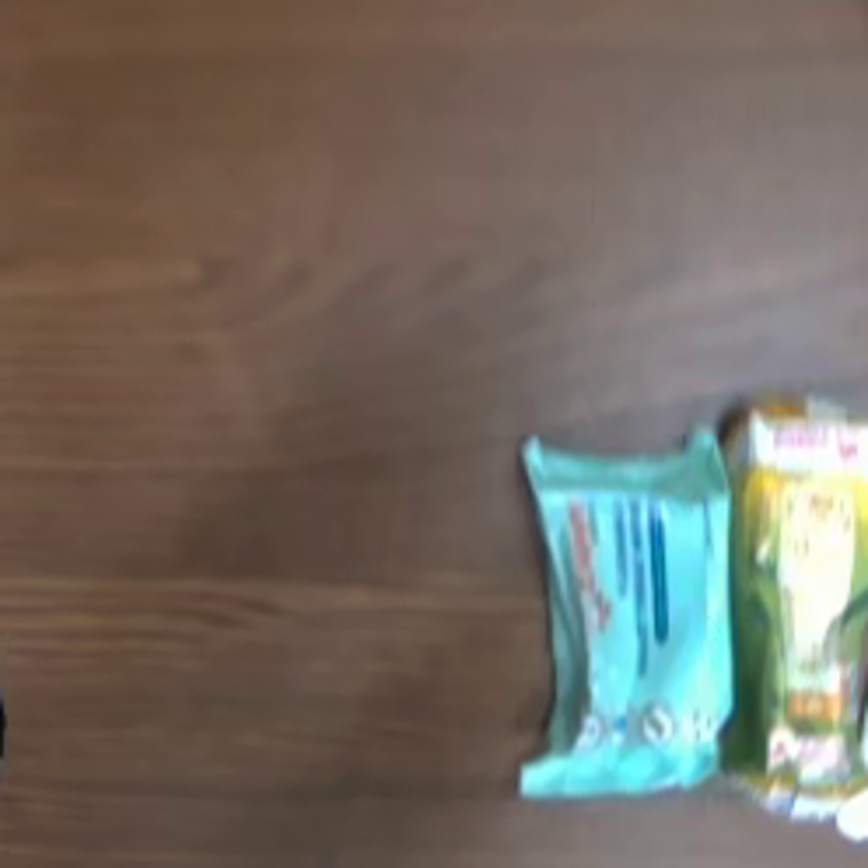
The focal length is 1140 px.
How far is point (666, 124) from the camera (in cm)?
45.9
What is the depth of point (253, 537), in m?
0.43
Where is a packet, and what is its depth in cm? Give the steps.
Location: (628, 509)
Opposite edges: (626, 460), (626, 792)
Size in the image = 792 - 460 = 332 px
Actual size: about 11.6 cm
Distance from the camera = focal length * actual size / size in the image = 1140 * 11.6 / 332 = 39.8 cm
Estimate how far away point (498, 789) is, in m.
0.42
